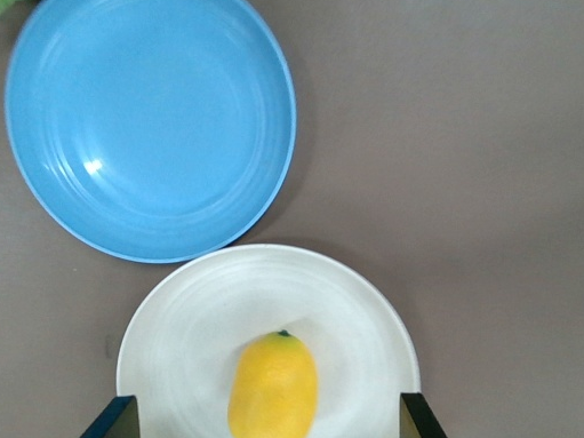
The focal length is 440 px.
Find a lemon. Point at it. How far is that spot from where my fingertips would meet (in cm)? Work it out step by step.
Where the fingertips would meet: pixel (269, 401), depth ≈ 16.4 cm
Lemon: pixel (271, 409), depth ≈ 28.5 cm
Ahead = object depth - fingertip depth = 28.5 - 16.4 = 12.1 cm
Right of the fingertips ≈ -0.7 cm
Down from the fingertips ≈ 5.0 cm
Distance = sqrt(ahead^2 + right^2 + down^2) = sqrt(12.1^2 + (-0.7)^2 + 5.0^2) = 13.1 cm
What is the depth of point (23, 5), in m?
0.31
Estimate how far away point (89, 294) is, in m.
0.34
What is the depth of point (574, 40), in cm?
30.1
